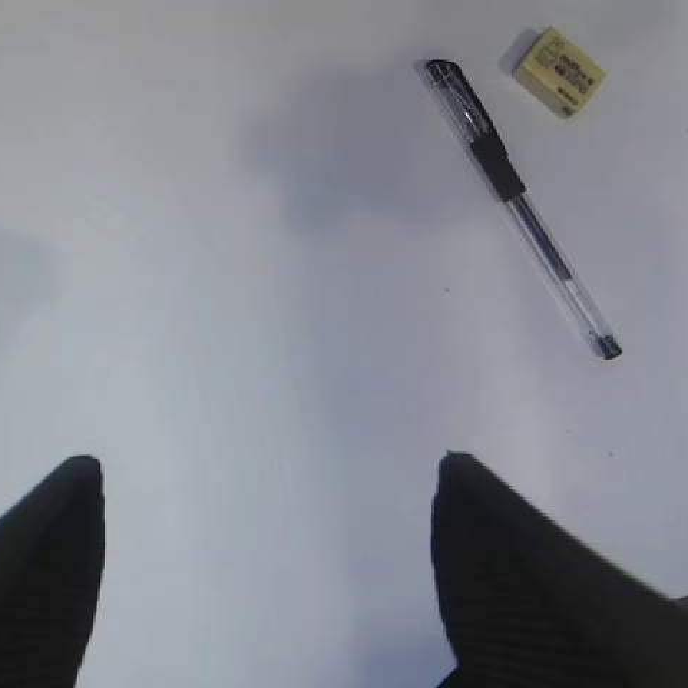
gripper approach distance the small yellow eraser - 218 millimeters.
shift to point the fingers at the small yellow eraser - Right by 124 millimeters; up by 63 millimeters.
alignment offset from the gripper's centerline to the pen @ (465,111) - Right by 85 millimeters; up by 48 millimeters.
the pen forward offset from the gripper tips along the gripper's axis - 214 millimeters.
